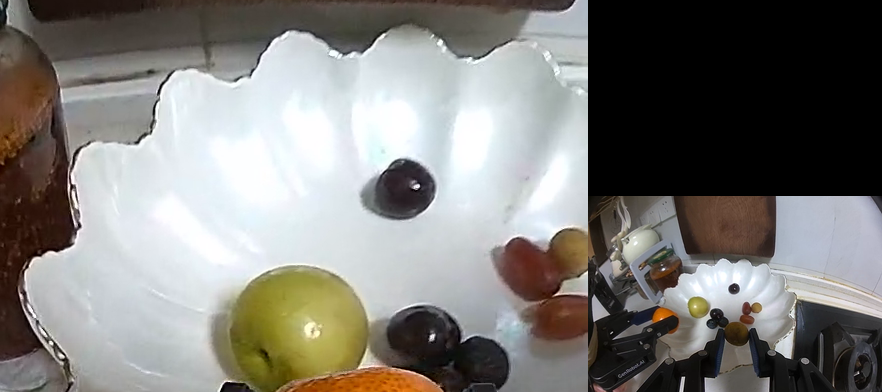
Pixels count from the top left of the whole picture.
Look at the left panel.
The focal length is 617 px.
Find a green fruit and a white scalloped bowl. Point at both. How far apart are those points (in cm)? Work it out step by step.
Green fruit: pixel (300, 321), depth ~ 19.7 cm
White scalloped bowl: pixel (205, 174), depth ~ 26.5 cm
Offset in the image plane ~ 7.4 cm
Depth offset = 26.5 - 19.7 = 6.8 cm
Straight-line distance = sqrt(offset in the image plane**2 + depth offset**2) = sqrt(7.4**2 + 6.8**2) = 10.0 cm
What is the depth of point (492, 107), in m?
0.31
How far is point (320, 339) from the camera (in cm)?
19.8
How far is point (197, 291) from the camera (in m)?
0.25
